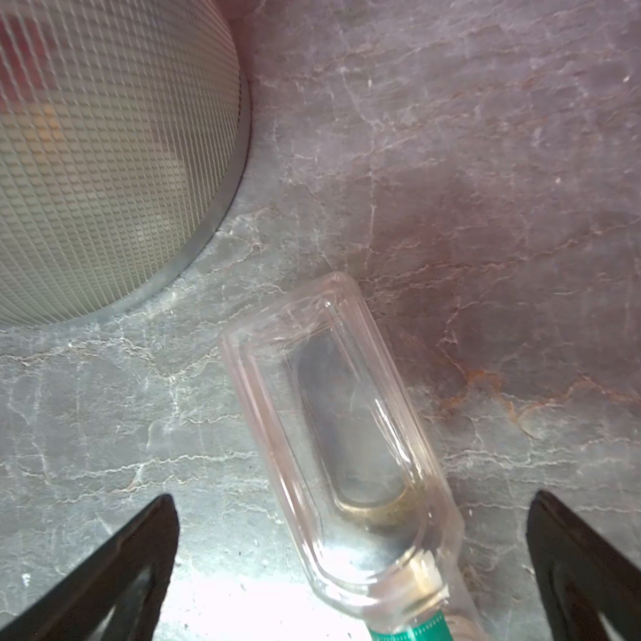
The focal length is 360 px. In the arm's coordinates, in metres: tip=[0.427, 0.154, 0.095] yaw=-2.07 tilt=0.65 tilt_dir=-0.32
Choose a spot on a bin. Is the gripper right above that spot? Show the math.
Bin: at (7, 166)
Spot straight below the gripper: (366, 453)
Gap right in the image ≈ -0.091 m
Gap up in the image ≈ 0.088 m
Image right, in the arm's axes = (cos(yaw), sin(yaw)) = (cos(-2.07), sin(-2.07)) = (-0.479, -0.878)
Image up, in the arm's axes = (-sin(yaw), cos(yaw)) = (0.878, -0.479)
Move = gap right × image right + gap up × image up = -0.091 × (-0.479, -0.878) + 0.088 × (0.878, -0.479) = (0.121, 0.038) m
Target = tip + move = (0.427, 0.154) + (0.121, 0.038) = (0.548, 0.192) m
Distance to move = √(0.121² + 0.038²) = 0.127 m
Lined up (within 0.02 m)? 0.127 ≥ 0.02, so no
